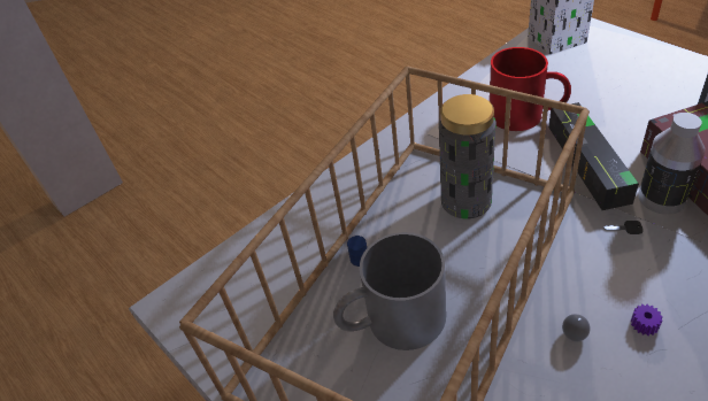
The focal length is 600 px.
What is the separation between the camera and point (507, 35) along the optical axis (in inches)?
92.76

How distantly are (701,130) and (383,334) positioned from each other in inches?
18.99

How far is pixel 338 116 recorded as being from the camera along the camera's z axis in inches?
82.92

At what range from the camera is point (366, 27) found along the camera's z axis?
2.522 meters

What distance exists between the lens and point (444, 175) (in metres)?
0.716

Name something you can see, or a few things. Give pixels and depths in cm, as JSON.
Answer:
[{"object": "box", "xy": [562, 2], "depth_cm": 92.0}, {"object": "jar", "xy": [467, 155], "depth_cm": 67.0}, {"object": "mug", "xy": [400, 277], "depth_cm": 68.1}, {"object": "ball", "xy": [576, 328], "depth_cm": 59.7}]

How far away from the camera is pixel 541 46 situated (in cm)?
99.8

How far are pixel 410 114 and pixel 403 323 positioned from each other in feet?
1.056

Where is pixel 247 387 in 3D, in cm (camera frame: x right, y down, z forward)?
(-9.5, 16.9, 55.8)

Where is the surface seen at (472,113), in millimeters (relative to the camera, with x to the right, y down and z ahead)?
(133, -97, 656)

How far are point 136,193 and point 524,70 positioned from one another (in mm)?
1439

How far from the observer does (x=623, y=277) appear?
661mm

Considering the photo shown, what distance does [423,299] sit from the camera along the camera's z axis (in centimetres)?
57.7

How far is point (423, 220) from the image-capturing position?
0.761 m
